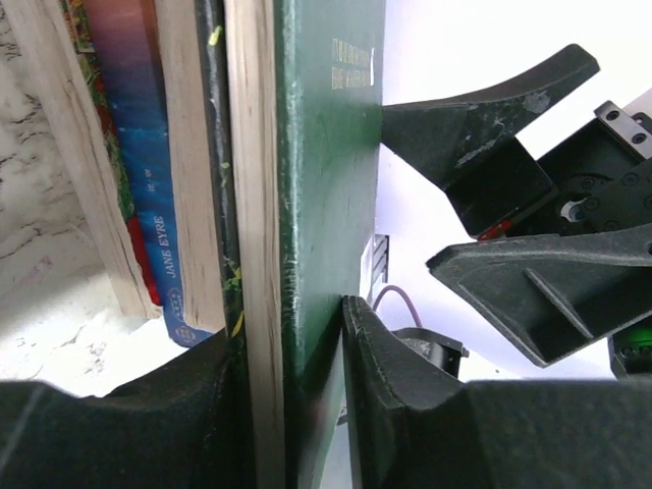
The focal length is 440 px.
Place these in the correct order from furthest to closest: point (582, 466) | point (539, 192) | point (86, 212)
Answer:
point (539, 192)
point (86, 212)
point (582, 466)

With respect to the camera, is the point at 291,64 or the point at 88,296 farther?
the point at 88,296

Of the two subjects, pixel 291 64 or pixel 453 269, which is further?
pixel 453 269

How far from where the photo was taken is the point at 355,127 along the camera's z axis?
13.5 cm

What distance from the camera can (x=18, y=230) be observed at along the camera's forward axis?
0.159 m

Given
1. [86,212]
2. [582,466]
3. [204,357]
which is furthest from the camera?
[86,212]

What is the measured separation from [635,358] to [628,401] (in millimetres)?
312

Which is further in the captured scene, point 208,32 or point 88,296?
point 88,296

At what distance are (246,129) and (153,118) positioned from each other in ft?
0.350

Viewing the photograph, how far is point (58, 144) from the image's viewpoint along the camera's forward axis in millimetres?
168

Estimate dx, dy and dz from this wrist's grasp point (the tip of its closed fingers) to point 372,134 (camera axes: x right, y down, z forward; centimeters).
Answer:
(2.6, -6.5, 3.0)

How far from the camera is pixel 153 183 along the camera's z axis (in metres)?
0.177

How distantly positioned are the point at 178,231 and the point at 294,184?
11.5 centimetres

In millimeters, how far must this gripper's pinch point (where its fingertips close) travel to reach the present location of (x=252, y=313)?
62

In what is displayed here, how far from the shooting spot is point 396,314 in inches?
30.94

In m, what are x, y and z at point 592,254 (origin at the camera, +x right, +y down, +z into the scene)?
(0.094, 0.003, 0.154)

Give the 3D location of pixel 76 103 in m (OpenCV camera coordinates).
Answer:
(-0.089, -0.050, 0.157)

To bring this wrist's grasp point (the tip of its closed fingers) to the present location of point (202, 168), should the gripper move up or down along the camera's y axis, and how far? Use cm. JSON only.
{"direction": "up", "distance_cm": 4.9}

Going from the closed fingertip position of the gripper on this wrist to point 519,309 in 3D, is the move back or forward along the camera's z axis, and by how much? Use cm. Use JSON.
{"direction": "forward", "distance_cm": 3.0}

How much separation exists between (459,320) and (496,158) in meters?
0.578

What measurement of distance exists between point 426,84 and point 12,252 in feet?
1.986

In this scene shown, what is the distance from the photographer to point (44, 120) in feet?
0.536

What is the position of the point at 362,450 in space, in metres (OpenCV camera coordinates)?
(0.007, 0.041, 0.087)

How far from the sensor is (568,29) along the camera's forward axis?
1.885 feet

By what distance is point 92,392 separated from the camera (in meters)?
0.199

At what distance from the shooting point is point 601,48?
0.571 metres

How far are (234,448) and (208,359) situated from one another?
0.73 inches
